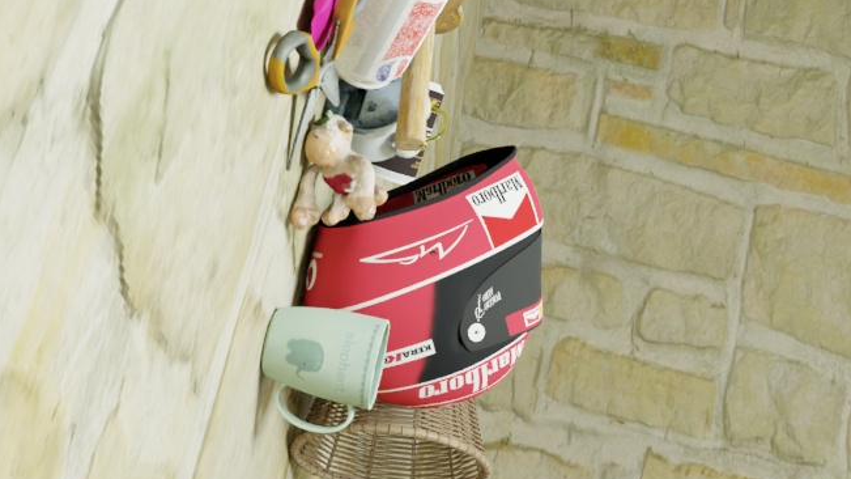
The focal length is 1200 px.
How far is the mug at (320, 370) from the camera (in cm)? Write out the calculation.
Edge pixels: (260, 365), (385, 365)
Actual size ~ 11.3 cm
Size in pixels = 385 - 260 = 125 px
Distance from the camera = focal length * actual size / size in pixels = 1200 * 11.3 / 125 = 108.5 cm
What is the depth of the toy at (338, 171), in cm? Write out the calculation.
Edge pixels: (329, 112), (330, 226)
Actual size ~ 10.2 cm
Size in pixels = sqrt((330 - 329)**2 + (226 - 112)**2) = 114 px
Distance from the camera = focal length * actual size / size in pixels = 1200 * 10.2 / 114 = 107.4 cm
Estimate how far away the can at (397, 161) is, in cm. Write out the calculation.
Edge pixels: (441, 86), (385, 186)
Actual size ~ 14.0 cm
Size in pixels = sqrt((441 - 385)**2 + (186 - 86)**2) = 115 px
Distance from the camera = focal length * actual size / size in pixels = 1200 * 14.0 / 115 = 146.1 cm
